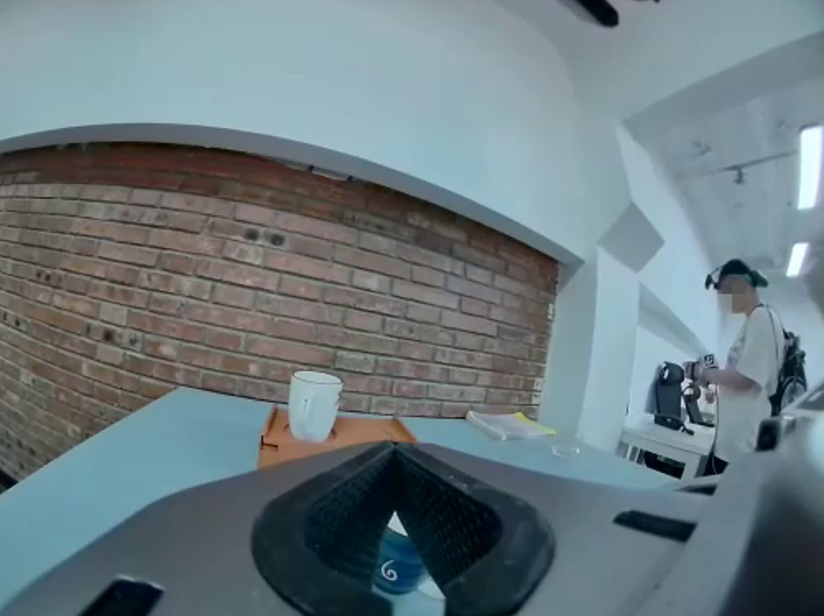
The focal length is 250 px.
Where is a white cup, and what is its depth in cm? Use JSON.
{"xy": [311, 393], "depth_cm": 31.7}
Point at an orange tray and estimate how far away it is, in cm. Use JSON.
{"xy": [278, 447], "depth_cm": 30.0}
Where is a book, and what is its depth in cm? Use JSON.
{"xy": [505, 427], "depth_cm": 68.2}
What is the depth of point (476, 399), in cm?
80.6
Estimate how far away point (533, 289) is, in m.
0.885
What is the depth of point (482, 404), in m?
0.814
